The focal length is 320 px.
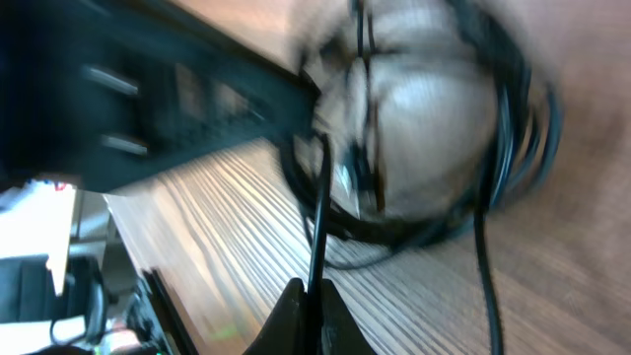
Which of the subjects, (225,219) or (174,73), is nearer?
(174,73)

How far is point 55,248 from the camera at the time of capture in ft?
6.32

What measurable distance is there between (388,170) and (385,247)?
4.6 centimetres

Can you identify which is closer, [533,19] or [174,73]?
[174,73]

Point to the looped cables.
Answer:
[493, 187]

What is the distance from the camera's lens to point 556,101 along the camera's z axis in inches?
5.39

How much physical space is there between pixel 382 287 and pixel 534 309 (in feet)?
0.26

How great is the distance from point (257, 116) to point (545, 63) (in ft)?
0.42

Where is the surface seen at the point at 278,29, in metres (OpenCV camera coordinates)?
(-0.030, -0.129, 0.279)

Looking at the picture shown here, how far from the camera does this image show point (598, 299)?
0.12m

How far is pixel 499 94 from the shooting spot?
0.15 metres

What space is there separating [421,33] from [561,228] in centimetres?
12.3

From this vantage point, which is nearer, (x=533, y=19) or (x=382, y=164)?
(x=533, y=19)

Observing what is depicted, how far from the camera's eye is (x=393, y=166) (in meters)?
0.19

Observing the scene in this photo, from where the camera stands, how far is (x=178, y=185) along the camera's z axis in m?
0.42

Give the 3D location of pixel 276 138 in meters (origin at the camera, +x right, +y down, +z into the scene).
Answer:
(-0.013, -0.014, 0.117)

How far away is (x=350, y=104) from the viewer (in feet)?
0.71

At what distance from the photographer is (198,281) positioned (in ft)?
1.21
